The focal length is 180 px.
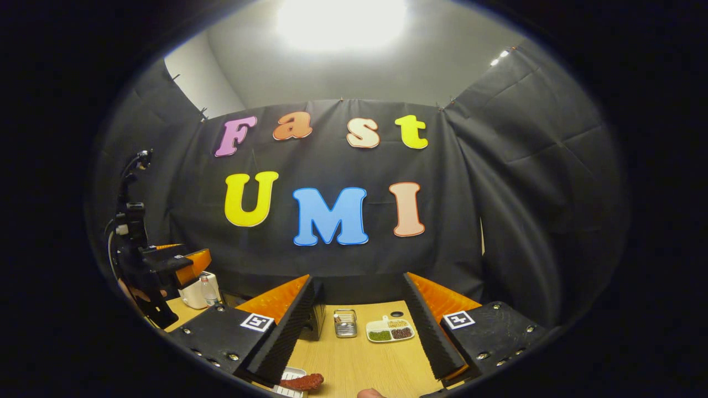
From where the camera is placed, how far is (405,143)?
0.878 m

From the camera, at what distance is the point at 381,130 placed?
901 mm

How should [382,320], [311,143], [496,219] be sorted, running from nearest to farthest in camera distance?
[382,320] → [496,219] → [311,143]

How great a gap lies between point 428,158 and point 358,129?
0.416 meters

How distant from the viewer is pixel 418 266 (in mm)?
735

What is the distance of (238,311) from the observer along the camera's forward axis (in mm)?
65

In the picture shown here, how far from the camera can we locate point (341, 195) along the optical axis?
79.1cm

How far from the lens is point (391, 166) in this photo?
83.5 centimetres

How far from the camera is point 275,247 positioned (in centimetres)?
71.4

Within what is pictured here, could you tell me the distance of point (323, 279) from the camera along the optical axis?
2.299 ft

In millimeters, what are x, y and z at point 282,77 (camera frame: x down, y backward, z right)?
(-1736, -1490, -882)

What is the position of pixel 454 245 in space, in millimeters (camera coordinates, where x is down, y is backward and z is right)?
(233, -740, 476)

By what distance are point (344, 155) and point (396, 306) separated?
32.47 inches

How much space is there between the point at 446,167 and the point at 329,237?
718 mm

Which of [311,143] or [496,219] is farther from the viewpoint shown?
[311,143]

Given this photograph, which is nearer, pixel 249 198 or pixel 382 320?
pixel 382 320

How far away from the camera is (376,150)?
858mm

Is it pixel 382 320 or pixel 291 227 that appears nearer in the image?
pixel 382 320

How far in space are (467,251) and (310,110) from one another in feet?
4.121

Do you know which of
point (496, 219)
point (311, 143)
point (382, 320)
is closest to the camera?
point (382, 320)

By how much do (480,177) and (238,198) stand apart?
1222 mm

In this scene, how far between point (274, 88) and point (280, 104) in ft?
4.050

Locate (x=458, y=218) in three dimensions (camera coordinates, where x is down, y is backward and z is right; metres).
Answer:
(0.086, -0.768, 0.505)
